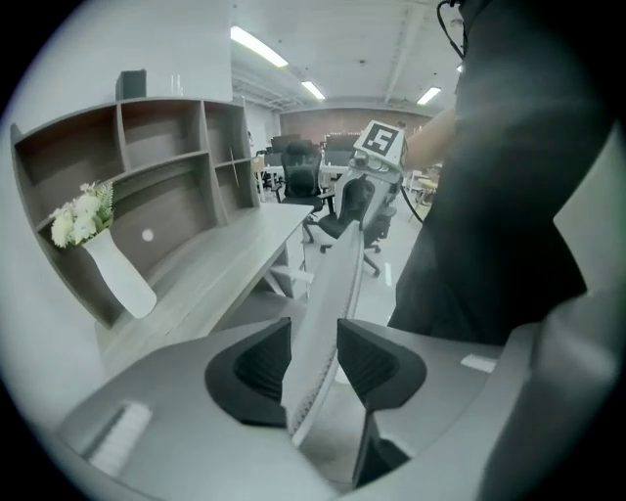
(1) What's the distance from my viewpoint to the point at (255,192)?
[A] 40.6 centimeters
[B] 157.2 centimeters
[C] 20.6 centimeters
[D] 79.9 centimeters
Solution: [D]
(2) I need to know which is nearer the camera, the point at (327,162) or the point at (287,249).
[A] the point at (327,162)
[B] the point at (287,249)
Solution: [B]
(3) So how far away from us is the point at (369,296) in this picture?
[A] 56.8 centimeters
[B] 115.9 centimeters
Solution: [B]
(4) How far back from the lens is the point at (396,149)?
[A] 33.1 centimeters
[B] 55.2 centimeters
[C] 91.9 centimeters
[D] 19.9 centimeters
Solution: [D]
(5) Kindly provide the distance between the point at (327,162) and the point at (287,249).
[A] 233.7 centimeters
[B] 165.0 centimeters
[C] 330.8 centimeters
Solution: [A]
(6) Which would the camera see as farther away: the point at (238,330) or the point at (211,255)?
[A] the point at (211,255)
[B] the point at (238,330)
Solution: [A]
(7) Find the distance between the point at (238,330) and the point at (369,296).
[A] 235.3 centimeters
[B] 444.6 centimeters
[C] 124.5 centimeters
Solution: [C]
